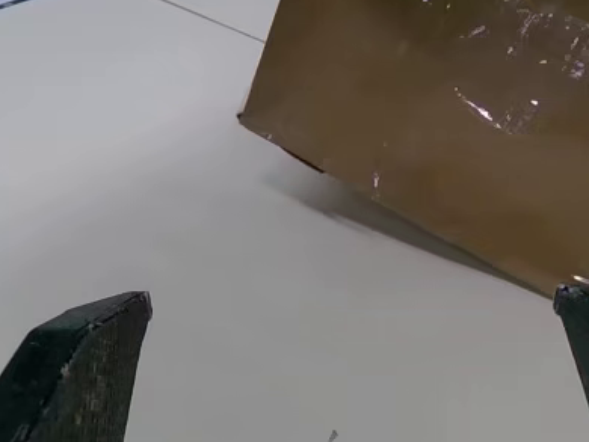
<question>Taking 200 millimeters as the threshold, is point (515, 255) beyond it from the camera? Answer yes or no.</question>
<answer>yes</answer>
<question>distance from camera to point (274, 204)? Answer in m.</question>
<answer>around 0.35 meters</answer>
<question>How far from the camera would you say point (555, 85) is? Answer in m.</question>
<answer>around 0.26 meters</answer>
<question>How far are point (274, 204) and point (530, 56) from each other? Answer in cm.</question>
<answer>around 15 centimeters</answer>
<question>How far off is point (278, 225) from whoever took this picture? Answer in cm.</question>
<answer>around 33 centimeters</answer>
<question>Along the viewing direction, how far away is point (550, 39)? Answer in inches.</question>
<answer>around 10 inches</answer>
